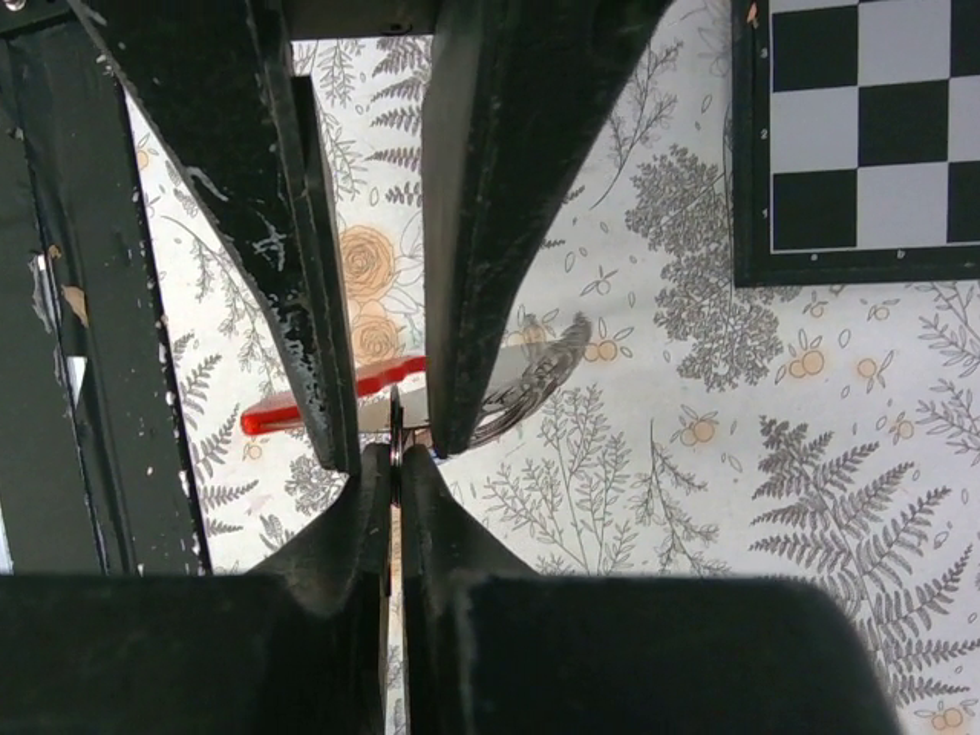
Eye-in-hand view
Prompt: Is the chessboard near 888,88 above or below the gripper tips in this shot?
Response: The chessboard near 888,88 appears above the gripper tips in the shot.

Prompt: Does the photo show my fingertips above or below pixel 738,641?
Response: In the photo, the fingertips are above pixel 738,641.

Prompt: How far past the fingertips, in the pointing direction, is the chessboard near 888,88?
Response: About 19.8 centimetres, forward only.

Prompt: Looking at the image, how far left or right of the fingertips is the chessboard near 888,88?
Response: Looks like 21.4 centimetres to the right.

